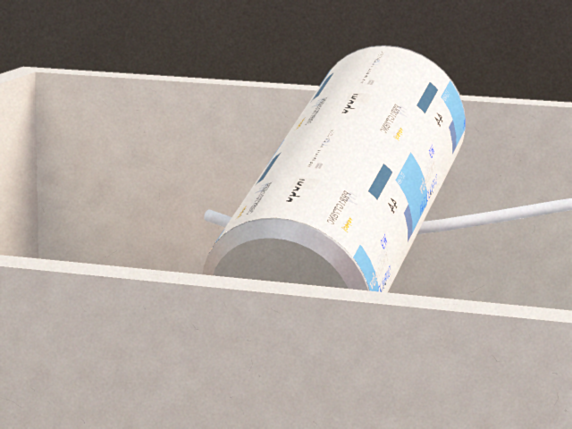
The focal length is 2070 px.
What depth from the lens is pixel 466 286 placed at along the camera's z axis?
79.5 centimetres

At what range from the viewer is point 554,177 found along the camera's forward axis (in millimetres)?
775

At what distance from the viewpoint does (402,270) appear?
802mm

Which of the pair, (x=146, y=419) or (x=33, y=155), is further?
(x=33, y=155)

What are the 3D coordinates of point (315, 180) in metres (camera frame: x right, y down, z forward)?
(0.009, -0.010, 0.628)

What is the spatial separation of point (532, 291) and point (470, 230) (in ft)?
0.108

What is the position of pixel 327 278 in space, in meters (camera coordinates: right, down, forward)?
(0.012, 0.019, 0.608)

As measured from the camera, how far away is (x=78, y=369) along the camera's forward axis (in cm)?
52.7

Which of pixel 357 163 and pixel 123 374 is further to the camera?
pixel 357 163

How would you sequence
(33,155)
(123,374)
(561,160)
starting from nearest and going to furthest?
(123,374) → (561,160) → (33,155)

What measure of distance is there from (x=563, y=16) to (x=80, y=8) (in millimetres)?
331

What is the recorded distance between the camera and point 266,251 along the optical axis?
610mm

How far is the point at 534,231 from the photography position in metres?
0.782

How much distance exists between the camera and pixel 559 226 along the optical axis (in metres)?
0.778

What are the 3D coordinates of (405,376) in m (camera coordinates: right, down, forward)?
(0.029, 0.039, 0.498)

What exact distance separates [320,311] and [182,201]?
33.0 cm

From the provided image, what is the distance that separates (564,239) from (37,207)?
0.716 feet

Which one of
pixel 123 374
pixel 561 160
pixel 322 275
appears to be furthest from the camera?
pixel 561 160

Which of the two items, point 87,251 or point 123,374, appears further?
point 87,251

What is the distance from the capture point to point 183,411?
52.0cm

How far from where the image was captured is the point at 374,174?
642mm

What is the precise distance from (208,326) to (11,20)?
0.799m

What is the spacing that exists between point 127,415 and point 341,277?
10.4cm
